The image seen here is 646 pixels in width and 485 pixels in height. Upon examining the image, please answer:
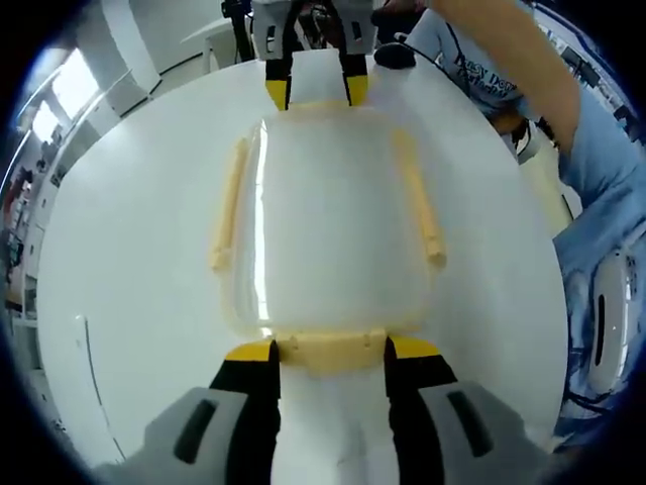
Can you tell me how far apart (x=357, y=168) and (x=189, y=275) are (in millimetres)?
157

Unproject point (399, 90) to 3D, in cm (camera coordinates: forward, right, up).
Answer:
(21.2, 9.1, 19.4)

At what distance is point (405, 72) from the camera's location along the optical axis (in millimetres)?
238

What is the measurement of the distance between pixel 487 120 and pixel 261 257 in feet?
1.086

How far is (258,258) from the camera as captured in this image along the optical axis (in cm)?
13.9

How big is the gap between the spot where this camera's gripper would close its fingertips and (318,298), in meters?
0.016

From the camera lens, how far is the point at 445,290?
0.128m

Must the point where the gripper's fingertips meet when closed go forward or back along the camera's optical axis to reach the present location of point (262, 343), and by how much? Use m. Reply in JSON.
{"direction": "back", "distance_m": 0.029}

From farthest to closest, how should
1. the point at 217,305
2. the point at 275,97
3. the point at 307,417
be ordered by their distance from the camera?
the point at 275,97 > the point at 217,305 > the point at 307,417

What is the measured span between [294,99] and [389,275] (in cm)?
21.3

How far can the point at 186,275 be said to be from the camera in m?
0.135

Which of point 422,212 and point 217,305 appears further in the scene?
point 422,212

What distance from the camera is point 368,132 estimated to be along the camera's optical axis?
179mm

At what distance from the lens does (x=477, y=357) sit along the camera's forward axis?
0.357 ft

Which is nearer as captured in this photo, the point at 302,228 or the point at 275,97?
the point at 302,228

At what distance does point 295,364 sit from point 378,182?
139 millimetres

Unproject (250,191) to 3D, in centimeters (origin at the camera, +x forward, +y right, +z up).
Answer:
(15.8, -6.1, 3.9)

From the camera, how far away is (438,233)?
142mm

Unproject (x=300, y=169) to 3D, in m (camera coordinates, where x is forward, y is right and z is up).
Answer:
(0.164, -0.022, 0.058)

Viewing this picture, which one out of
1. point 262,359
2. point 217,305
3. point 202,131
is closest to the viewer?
point 262,359

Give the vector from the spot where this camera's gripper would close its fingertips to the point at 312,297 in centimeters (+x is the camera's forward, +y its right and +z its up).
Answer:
(0.5, -0.7, 1.5)

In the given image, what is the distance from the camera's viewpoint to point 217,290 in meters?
0.132

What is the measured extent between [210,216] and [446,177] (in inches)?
7.98

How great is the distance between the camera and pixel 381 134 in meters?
0.178

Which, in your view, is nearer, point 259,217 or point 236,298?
point 236,298

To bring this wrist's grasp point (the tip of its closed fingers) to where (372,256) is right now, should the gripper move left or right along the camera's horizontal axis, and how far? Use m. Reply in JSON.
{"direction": "right", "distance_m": 0.032}

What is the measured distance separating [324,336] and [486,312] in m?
0.121
